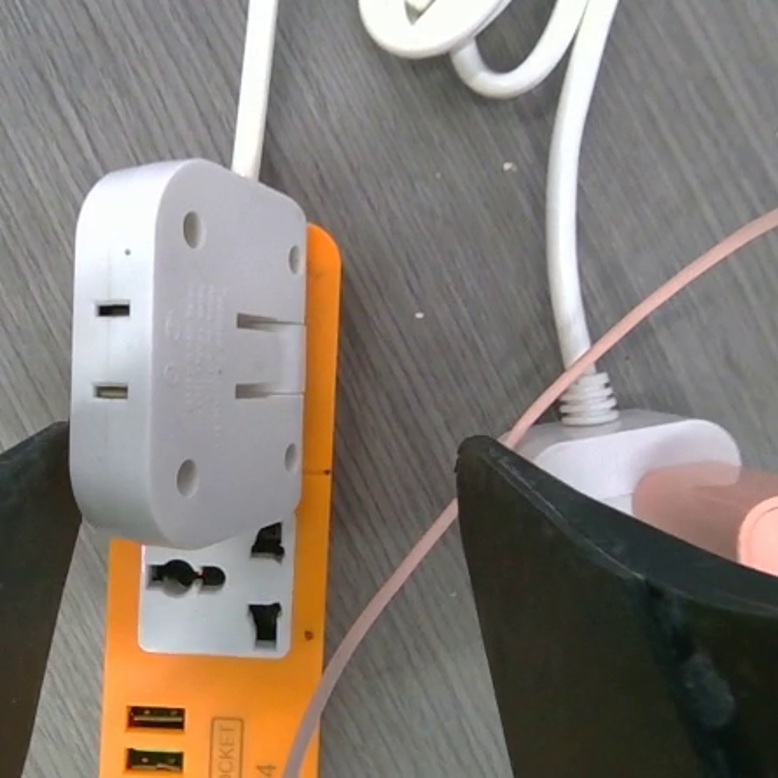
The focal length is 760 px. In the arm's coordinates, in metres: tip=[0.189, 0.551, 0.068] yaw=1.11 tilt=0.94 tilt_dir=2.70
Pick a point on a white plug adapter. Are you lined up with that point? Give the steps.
White plug adapter: at (189, 236)
Where the gripper would land, going straight down: (268, 446)
Offset right in the picture ≈ -0.012 m
Offset up in the picture ≈ 0.036 m
Picture right, in the arm's axes = (cos(yaw), sin(yaw)) = (cos(1.11), sin(1.11)) = (0.445, 0.896)
Picture up, in the arm's axes = (-sin(yaw), cos(yaw)) = (-0.896, 0.445)
Move = offset right × picture right + offset up × picture up = -0.012 × (0.445, 0.896) + 0.036 × (-0.896, 0.445) = (-0.038, 0.005) m
New position = tip + move = (0.189, 0.551) + (-0.038, 0.005) = (0.151, 0.556) m
Length of the move = √((-0.038)² + 0.005²) = 0.038 m
Lined up (within 0.02 m)? 0.038 ≥ 0.02, so no
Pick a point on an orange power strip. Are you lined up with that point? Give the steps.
Orange power strip: at (200, 721)
Where the gripper would land, going straight down: (268, 446)
Offset right in the picture ≈ -0.015 m
Offset up in the picture ≈ -0.061 m
Picture right, in the arm's axes = (cos(yaw), sin(yaw)) = (cos(1.11), sin(1.11)) = (0.445, 0.896)
Picture up, in the arm's axes = (-sin(yaw), cos(yaw)) = (-0.896, 0.445)
Move = offset right × picture right + offset up × picture up = -0.015 × (0.445, 0.896) + (-0.061) × (-0.896, 0.445) = (0.048, -0.041) m
New position = tip + move = (0.189, 0.551) + (0.048, -0.041) = (0.237, 0.510) m
Length of the move = √(0.048² + (-0.041)²) = 0.063 m
Lined up (within 0.02 m)? 0.063 ≥ 0.02, so no
